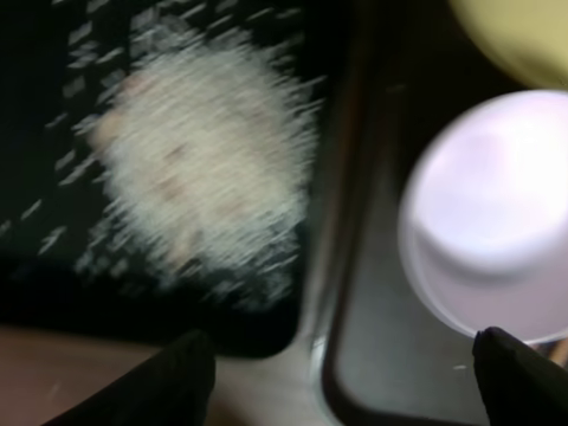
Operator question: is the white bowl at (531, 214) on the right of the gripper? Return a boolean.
True
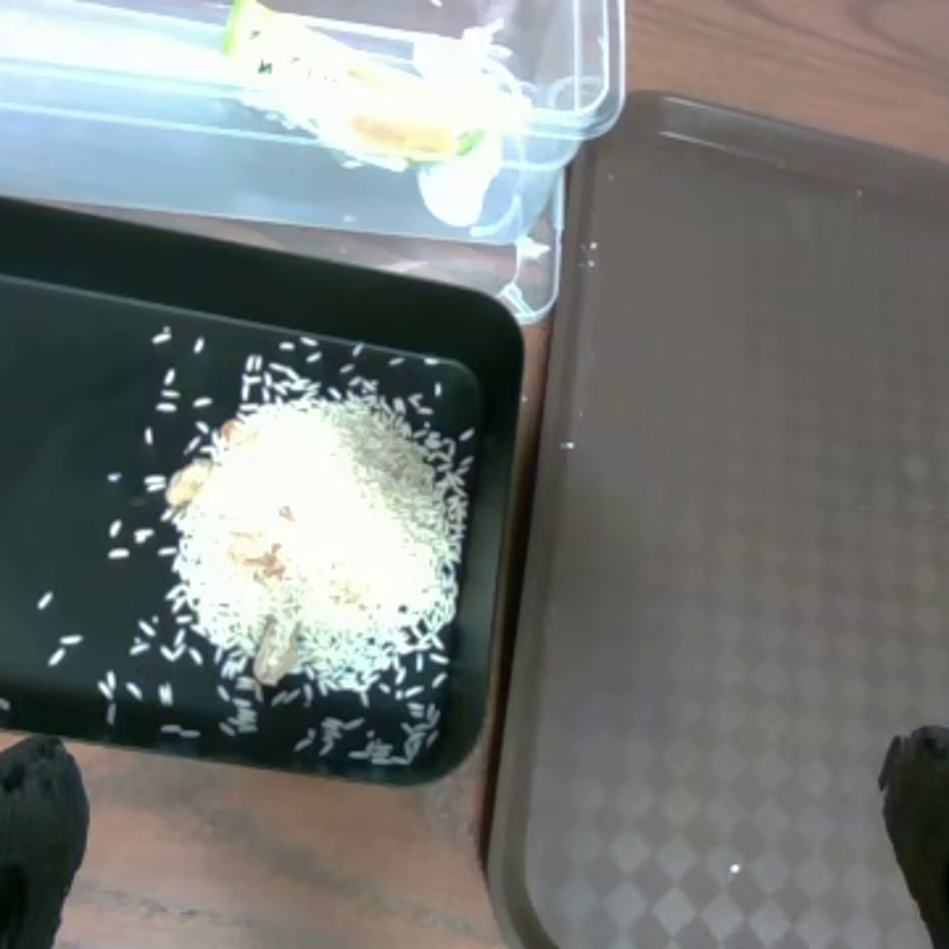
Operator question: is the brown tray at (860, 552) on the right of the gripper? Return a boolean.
True
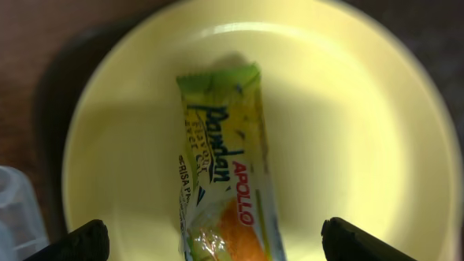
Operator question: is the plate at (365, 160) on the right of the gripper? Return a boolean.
True
